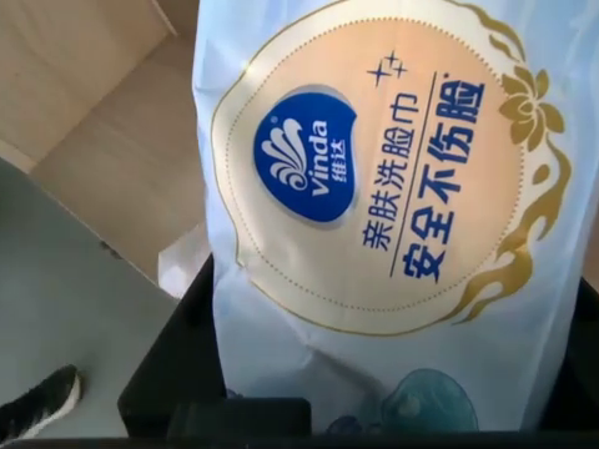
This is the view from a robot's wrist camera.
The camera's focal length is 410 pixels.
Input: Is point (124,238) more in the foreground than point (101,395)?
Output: yep
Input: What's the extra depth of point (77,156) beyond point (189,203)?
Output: About 0.097 metres.
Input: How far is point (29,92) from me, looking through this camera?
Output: The camera is 0.613 metres from point (29,92).
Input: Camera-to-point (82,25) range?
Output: About 0.614 metres from the camera.
